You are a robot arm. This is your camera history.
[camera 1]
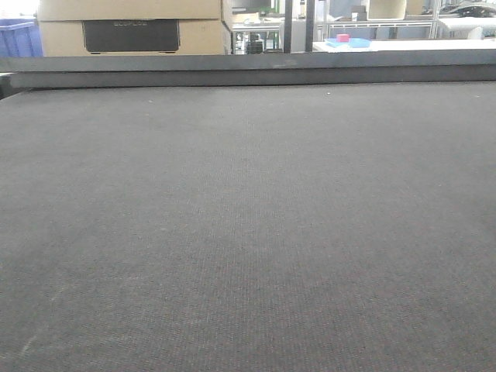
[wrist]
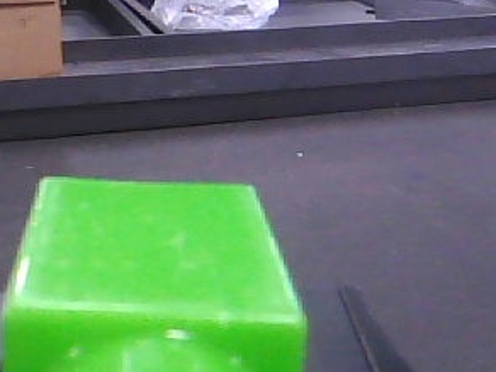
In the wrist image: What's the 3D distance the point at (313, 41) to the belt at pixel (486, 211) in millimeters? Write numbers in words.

four hundred forty-nine millimetres

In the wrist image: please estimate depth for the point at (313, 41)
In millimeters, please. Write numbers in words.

one thousand two hundred thirty-four millimetres

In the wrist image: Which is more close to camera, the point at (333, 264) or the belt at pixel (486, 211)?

the point at (333, 264)

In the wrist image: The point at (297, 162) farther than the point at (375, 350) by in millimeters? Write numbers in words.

eight hundred thirty-seven millimetres

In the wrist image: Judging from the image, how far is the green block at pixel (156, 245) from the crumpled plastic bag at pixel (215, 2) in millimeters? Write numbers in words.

one thousand six hundred fourteen millimetres

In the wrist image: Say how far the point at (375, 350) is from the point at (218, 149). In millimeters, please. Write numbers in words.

eight hundred fifty-five millimetres

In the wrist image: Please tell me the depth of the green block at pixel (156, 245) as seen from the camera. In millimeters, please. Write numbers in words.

ninety-seven millimetres

